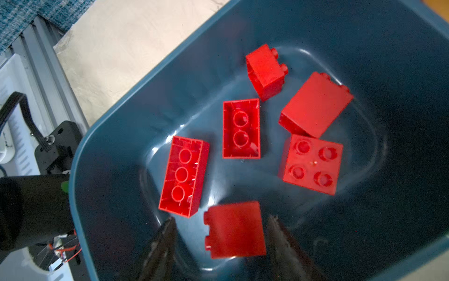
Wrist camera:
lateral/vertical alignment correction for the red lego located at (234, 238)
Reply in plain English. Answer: Getting the TCP in line with the red lego located at (234, 238) takes 0.3 inches right and 0.9 inches down.
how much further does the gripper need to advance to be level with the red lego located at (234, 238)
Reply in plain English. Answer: Projected onto the approach axis, the distance from the fingertips to the red lego located at (234, 238) comes to 0.4 inches.
